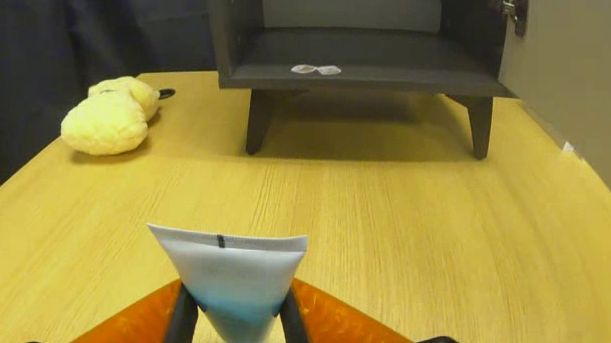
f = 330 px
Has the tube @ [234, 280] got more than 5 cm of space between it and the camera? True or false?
True
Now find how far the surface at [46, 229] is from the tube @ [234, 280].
About 34.3 cm
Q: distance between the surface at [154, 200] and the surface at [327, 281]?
About 23.1 cm
